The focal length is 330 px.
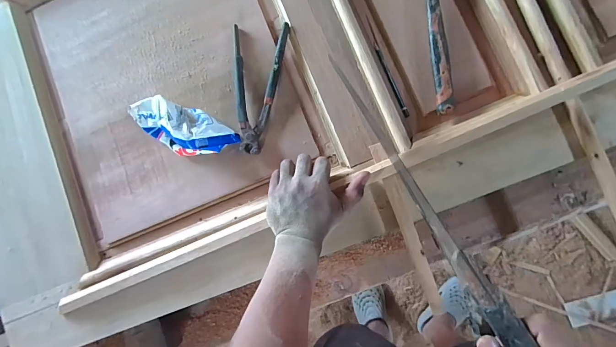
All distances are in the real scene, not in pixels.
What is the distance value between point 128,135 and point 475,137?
22.46 inches

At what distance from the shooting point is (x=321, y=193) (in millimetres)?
444

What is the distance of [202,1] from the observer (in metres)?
0.57

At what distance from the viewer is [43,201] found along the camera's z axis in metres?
0.57

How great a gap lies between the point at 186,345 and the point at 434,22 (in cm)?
69.9

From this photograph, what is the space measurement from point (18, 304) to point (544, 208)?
914 millimetres

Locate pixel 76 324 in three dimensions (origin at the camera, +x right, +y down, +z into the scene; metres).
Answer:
(-0.396, 0.258, 0.562)

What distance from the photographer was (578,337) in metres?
1.22

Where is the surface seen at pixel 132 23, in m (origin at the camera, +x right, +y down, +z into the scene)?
(-0.318, -0.271, 0.594)

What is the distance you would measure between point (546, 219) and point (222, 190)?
543 mm

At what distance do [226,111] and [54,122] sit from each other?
338 mm

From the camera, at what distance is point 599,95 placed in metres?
0.46

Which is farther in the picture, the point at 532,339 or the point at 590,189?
the point at 590,189

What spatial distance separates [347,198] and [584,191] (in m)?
0.40

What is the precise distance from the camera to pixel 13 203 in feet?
1.87

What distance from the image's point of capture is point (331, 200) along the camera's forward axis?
457mm

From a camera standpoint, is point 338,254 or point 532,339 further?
point 338,254

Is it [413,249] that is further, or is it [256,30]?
[256,30]

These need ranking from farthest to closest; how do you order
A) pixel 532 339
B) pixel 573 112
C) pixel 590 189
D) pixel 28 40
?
pixel 28 40, pixel 590 189, pixel 573 112, pixel 532 339

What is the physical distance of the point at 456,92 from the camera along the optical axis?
500 millimetres

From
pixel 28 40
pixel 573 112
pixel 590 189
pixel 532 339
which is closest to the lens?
pixel 532 339

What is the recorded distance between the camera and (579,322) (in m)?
1.22

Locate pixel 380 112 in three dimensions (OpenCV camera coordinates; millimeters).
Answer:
(110, -92, 499)
